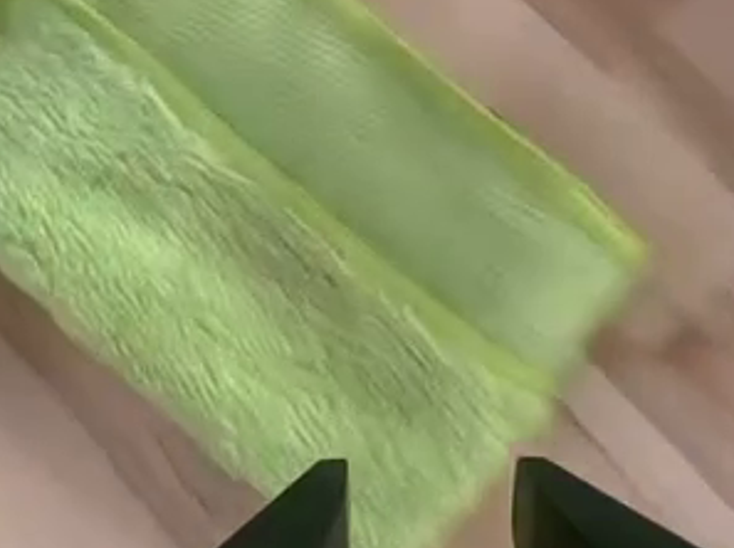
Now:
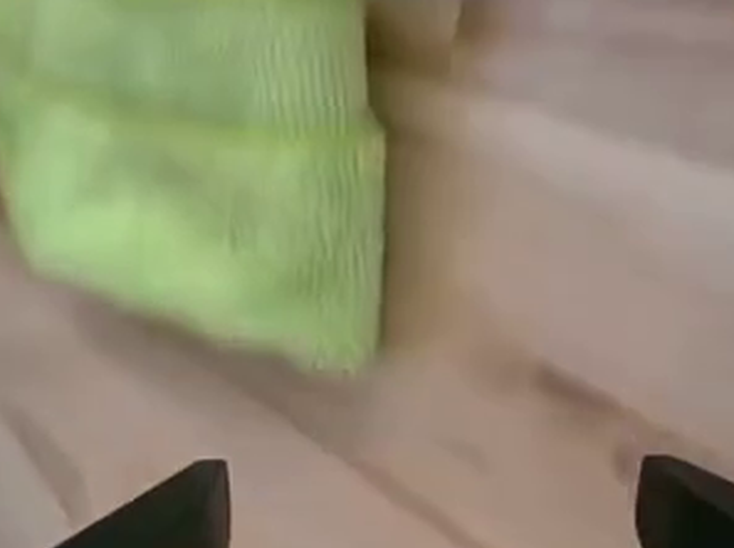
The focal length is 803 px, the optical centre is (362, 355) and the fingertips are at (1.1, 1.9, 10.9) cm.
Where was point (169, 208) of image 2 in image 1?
[254, 297]
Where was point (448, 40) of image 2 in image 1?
[650, 348]
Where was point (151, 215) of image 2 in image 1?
[219, 283]
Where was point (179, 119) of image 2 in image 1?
[355, 231]
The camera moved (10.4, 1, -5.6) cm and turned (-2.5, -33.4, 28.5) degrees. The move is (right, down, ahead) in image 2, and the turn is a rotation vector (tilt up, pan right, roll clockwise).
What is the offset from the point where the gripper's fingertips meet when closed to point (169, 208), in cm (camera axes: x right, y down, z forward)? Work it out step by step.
In image 1: (254, 297)
Lens distortion: small
Without the rotation = (254, 297) rotated by (2.5, 33.4, -28.5) degrees = (701, 195)
Parallax in x = 701 - 169 = 532 px
Pixels from centre = 701 - 362 = 339 px
Depth = (focal length × move right - pixels from centre × move ahead) / parallax = (803 × 10.4 - 339 × (-5.6)) / 532 = (8351.2 - (-1898.4)) / 532 = 10249.6 / 532 = 19.3 cm
Right of the camera = (x - centre x) × depth / focal length = (169 - 362) × 19.3 / 803 = -4.6 cm
Down from the camera = (y - centre y) × depth / focal length = (208 - 355) × 19.3 / 803 = -3.5 cm
Offset = (right, down, depth) - fingertips = (-4.6, -3.5, 19.3) - (1.1, 1.9, 10.9) = (-5.7, -5.4, 8.4) cm
Between the fingers? no
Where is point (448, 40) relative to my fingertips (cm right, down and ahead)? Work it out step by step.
In image 1: (650, 348)
Lens distortion: small
Without the rotation = (650, 348) rotated by (2.5, 33.4, -28.5) degrees = (1322, -71)
Parallax in x = 1322 - 448 = 874 px
Pixels from centre = 1322 - 362 = 960 px
Depth = (focal length × move right - pixels from centre × move ahead) / parallax = (803 × 10.4 - 960 × (-5.6)) / 874 = (8351.2 - (-5376)) / 874 = 13727.2 / 874 = 15.7 cm
Right of the camera = (x - centre x) × depth / focal length = (448 - 362) × 15.7 / 803 = 1.7 cm
Down from the camera = (y - centre y) × depth / focal length = (40 - 355) × 15.7 / 803 = -6.2 cm
Offset = (right, down, depth) - fingertips = (1.7, -6.2, 15.7) - (1.1, 1.9, 10.9) = (0.6, -8.1, 4.8) cm
Between the fingers? no
